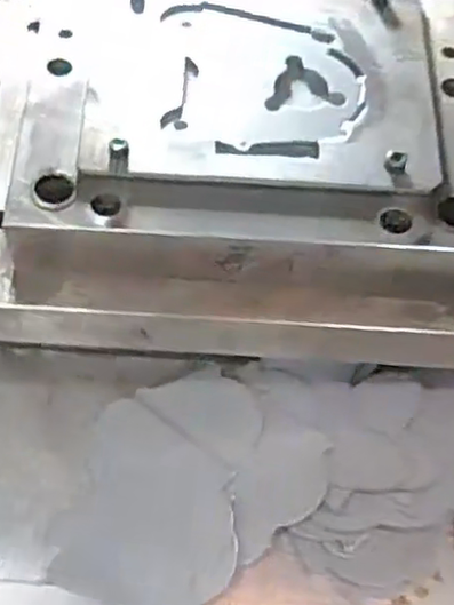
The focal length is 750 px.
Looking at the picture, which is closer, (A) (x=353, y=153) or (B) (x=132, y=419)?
(A) (x=353, y=153)

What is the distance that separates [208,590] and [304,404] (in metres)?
0.163

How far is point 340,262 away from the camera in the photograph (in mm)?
499

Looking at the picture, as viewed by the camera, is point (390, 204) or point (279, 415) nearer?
point (390, 204)

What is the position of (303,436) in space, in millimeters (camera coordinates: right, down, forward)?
(58, 104, 575)

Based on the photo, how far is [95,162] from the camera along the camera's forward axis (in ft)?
1.630

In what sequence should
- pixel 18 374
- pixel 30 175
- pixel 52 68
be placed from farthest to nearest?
pixel 18 374 > pixel 52 68 > pixel 30 175

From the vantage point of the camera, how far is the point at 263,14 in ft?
1.908

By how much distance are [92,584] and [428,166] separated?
374 millimetres

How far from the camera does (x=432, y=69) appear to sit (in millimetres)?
565

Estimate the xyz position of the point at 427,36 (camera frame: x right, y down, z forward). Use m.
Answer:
(0.140, -0.188, 0.580)

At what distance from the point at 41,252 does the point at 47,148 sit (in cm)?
6.9

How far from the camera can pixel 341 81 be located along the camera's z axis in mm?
556

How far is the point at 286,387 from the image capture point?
600 mm

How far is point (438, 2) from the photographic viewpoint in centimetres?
60.0

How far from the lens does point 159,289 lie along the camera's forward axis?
0.510 metres

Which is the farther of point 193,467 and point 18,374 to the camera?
point 18,374

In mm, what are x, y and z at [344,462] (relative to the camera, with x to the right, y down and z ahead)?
(87, 121, 560)

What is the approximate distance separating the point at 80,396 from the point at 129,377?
0.144ft

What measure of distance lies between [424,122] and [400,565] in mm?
322

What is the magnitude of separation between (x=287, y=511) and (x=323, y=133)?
0.875 feet

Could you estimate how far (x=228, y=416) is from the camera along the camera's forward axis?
0.584m

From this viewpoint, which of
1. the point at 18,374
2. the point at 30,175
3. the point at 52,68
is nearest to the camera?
the point at 30,175
